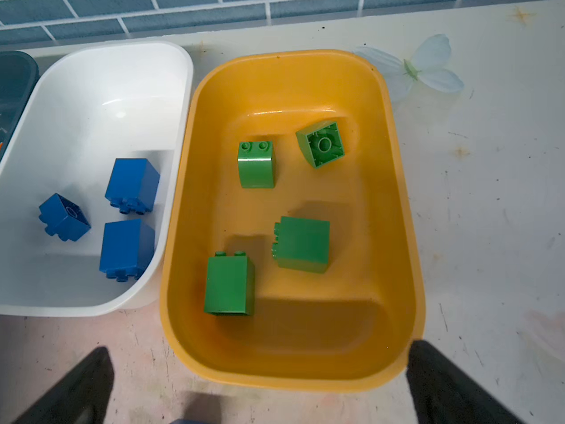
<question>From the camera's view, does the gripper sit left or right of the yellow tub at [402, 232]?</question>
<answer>left</answer>
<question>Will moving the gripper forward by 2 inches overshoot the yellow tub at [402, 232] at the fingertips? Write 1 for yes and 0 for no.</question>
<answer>0</answer>
